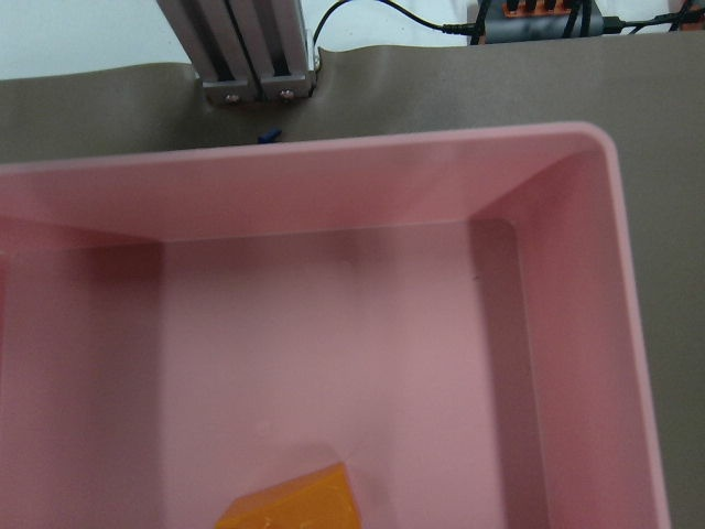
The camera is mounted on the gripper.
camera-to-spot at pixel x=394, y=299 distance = 323 mm
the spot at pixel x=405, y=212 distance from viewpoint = 308 mm
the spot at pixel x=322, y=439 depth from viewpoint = 314 mm
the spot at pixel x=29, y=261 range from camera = 340 mm
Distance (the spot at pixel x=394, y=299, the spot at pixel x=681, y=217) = 189 mm
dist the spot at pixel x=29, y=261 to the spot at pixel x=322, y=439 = 227 mm
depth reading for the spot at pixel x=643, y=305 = 316 mm
